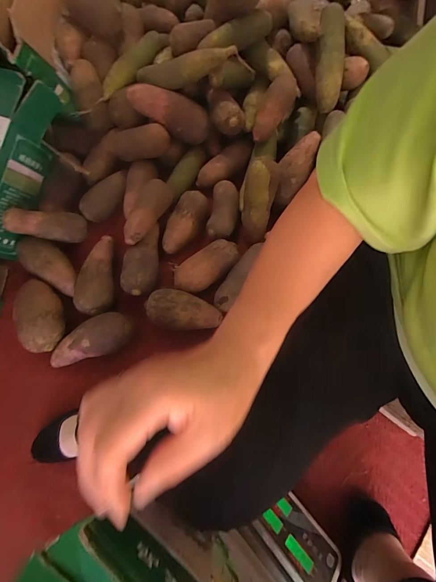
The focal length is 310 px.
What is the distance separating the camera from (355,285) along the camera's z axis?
343 mm

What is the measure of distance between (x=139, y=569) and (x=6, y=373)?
600 millimetres

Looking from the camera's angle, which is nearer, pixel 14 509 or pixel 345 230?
pixel 345 230

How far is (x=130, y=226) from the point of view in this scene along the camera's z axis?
2.165 feet

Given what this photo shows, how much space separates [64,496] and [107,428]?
56.4 centimetres

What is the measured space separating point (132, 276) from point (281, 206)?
36.4 cm

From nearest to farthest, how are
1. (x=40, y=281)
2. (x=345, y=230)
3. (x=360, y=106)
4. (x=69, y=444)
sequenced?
(x=360, y=106) < (x=345, y=230) < (x=69, y=444) < (x=40, y=281)

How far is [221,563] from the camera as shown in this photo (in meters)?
0.320

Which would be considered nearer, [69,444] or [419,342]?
[419,342]

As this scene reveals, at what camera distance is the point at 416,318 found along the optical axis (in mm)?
277

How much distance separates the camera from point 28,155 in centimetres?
65.4

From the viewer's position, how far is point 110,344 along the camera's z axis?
0.633 meters

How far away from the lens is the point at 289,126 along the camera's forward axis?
0.749 metres

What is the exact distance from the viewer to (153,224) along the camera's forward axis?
68.3cm

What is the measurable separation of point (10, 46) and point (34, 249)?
0.400 metres

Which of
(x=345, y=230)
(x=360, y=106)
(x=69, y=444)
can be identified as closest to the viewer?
(x=360, y=106)

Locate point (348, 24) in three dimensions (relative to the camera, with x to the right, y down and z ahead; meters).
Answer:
(0.275, -0.563, 0.661)

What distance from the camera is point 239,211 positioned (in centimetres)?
75.2

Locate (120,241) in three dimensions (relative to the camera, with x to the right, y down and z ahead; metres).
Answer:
(-0.244, -0.125, 0.786)

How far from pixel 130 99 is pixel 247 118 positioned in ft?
0.844

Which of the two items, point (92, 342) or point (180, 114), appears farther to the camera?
point (180, 114)

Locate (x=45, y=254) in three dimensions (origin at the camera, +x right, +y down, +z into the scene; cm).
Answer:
(-37.3, -8.0, 67.6)

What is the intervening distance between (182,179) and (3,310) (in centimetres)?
51.7
